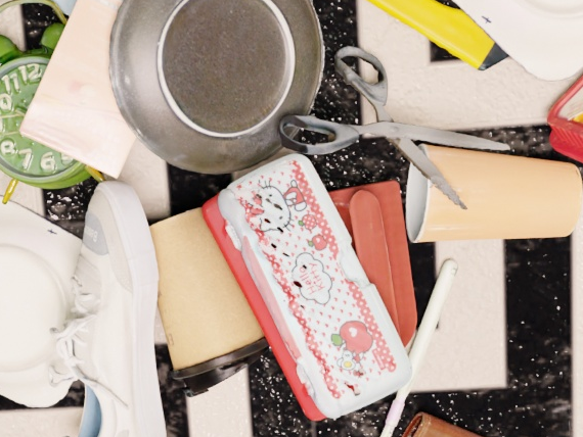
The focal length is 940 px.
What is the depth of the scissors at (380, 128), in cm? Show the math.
Opposite edges: (346, 46), (504, 151)
True span across the line of sight ≈ 14.6 cm
Apparent span = sqrt((504 - 346)^2 + (151 - 46)^2) = 190 px
Distance = focal length * true span / apparent span = 940 * 14.6 / 190 = 72.2 cm
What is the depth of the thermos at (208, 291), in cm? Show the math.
Opposite edges: (153, 224), (230, 376)
True span across the line of sight ≈ 14.2 cm
Apparent span = sqrt((230 - 153)^2 + (376 - 224)^2) = 170 px
Distance = focal length * true span / apparent span = 940 * 14.2 / 170 = 78.5 cm
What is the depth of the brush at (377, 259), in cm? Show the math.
Opposite edges: (341, 188), (409, 343)
True span across the line of sight ≈ 13.8 cm
Apparent span = sqrt((409 - 341)^2 + (343 - 188)^2) = 169 px
Distance = focal length * true span / apparent span = 940 * 13.8 / 169 = 76.8 cm
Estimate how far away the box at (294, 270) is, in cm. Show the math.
Opposite edges: (250, 172), (369, 405)
True span across the line of sight ≈ 20.7 cm
Apparent span = sqrt((369 - 250)^2 + (405 - 172)^2) = 262 px
Distance = focal length * true span / apparent span = 940 * 20.7 / 262 = 74.3 cm
